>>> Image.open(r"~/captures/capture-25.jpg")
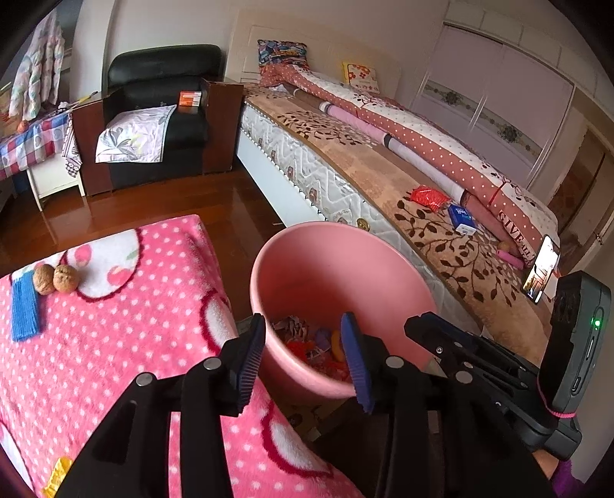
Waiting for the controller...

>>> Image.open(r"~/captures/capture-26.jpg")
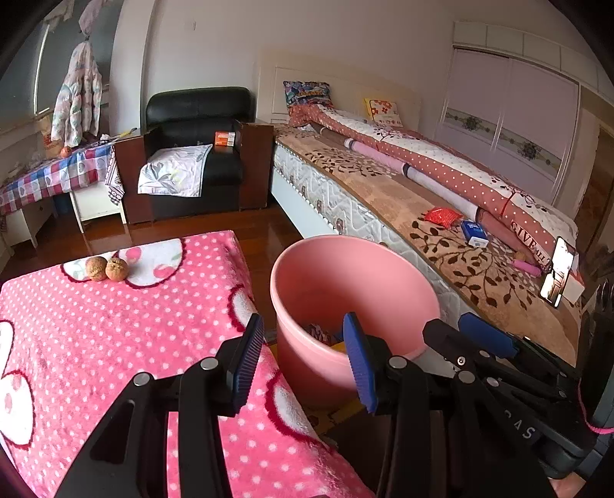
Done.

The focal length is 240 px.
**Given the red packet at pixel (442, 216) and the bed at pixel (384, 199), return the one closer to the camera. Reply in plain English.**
The red packet is closer.

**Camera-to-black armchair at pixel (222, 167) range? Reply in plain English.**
Roughly 118.6 cm from the viewpoint.

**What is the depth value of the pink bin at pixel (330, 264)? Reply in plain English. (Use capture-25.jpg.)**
35.9 cm.

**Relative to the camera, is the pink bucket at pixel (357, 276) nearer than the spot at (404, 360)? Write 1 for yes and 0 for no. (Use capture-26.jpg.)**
0

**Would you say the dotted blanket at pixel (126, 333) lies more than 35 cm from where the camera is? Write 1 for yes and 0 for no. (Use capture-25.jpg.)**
0

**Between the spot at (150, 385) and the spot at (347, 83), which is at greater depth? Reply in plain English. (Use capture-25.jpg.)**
The spot at (347, 83) is the farther one.

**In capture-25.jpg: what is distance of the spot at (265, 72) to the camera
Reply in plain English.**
118.2 cm from the camera.

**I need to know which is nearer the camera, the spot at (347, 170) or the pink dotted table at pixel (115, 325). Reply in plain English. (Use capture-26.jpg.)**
Should be the pink dotted table at pixel (115, 325).

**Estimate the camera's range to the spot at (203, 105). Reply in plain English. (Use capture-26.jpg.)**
It's 131.7 cm away.

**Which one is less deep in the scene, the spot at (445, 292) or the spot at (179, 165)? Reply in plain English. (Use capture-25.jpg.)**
Looks like the spot at (445, 292).

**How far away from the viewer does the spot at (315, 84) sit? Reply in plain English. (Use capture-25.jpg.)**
Roughly 95.0 cm.

